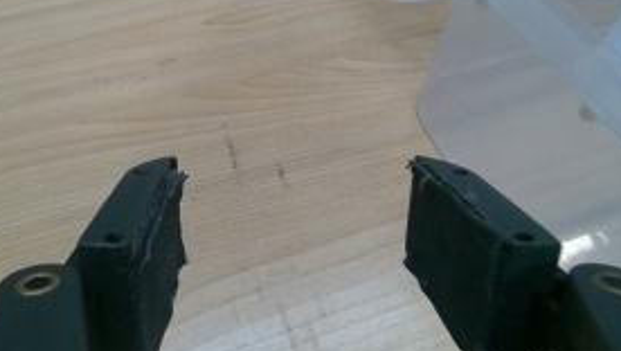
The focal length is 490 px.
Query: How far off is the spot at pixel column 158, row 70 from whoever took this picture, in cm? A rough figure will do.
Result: Maybe 27 cm.
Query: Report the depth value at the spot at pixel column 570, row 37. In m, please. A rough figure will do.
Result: The camera is 0.16 m from the spot at pixel column 570, row 37.
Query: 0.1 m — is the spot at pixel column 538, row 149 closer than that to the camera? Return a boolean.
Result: False
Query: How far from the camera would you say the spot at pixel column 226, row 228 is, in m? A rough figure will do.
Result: The depth is 0.22 m.
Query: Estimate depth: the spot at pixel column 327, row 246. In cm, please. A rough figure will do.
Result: It's 22 cm away.
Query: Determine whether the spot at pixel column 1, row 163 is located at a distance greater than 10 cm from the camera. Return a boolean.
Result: True
